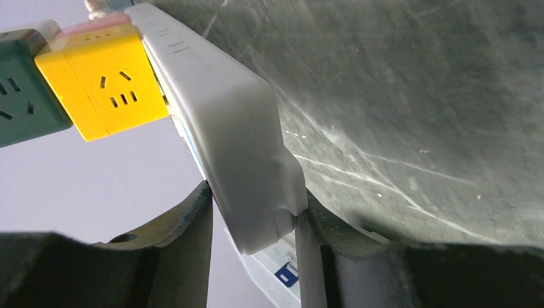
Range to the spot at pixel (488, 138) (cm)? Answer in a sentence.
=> Seen from the camera, the spot at pixel (488, 138) lies at a depth of 10.6 cm.
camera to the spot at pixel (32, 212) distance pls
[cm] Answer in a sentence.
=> The distance from the camera to the spot at pixel (32, 212) is 44.7 cm.
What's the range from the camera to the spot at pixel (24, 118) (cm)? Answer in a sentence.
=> The distance from the camera to the spot at pixel (24, 118) is 17.0 cm.
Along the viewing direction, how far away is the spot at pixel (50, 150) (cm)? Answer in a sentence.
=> Relative to the camera, the spot at pixel (50, 150) sits at a depth of 46.0 cm.
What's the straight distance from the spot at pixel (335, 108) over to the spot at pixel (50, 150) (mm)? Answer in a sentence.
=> The straight-line distance between the spot at pixel (335, 108) and the spot at pixel (50, 150) is 506 mm.
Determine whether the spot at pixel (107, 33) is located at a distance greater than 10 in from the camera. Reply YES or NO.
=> NO
